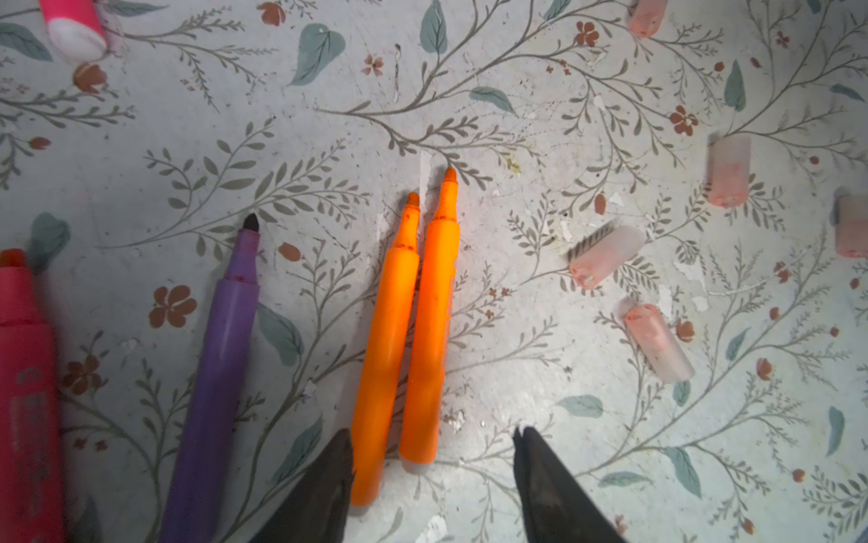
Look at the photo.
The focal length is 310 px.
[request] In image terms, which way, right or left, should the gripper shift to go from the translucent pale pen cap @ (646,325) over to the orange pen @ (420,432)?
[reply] left
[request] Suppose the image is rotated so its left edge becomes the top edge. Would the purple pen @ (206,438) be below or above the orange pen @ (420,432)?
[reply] above
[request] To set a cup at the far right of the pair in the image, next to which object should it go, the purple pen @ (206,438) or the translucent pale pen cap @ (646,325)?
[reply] the translucent pale pen cap
